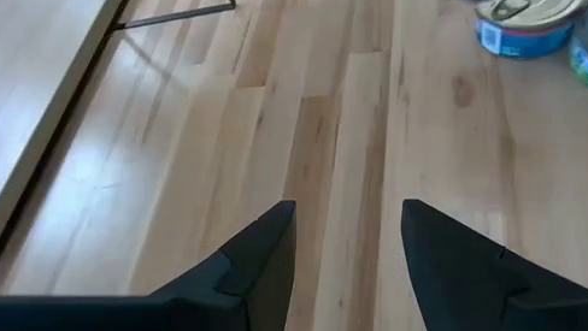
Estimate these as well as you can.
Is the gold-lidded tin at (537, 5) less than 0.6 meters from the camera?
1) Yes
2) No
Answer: 1
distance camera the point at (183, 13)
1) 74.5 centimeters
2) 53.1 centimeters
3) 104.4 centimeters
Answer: 2
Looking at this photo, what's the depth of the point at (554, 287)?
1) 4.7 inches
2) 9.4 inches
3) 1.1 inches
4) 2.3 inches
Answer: 4
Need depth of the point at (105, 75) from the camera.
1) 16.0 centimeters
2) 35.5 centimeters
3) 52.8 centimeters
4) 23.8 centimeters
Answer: 3
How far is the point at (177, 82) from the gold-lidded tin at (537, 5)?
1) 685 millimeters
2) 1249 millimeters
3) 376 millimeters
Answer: 3
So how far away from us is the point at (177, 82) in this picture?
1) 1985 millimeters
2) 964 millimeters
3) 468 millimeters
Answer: 3
